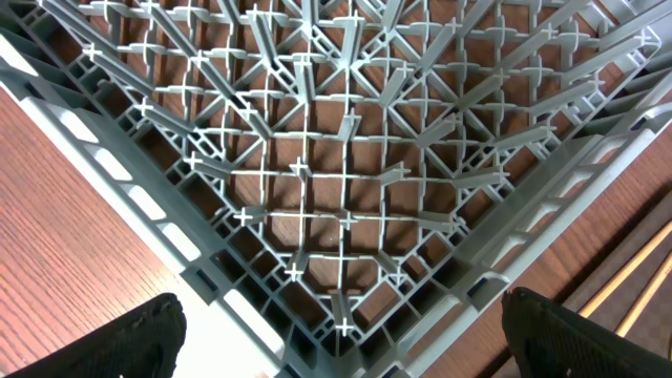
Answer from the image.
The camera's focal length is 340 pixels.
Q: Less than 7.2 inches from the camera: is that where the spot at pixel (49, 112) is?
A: no
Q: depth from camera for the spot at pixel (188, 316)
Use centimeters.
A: 32.9 centimeters
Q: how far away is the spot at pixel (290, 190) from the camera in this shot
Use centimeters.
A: 33.4 centimeters
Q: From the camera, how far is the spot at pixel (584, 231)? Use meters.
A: 0.344 meters
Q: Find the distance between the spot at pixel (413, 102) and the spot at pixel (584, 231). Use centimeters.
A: 22.0 centimeters
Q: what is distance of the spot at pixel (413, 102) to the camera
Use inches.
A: 12.9 inches
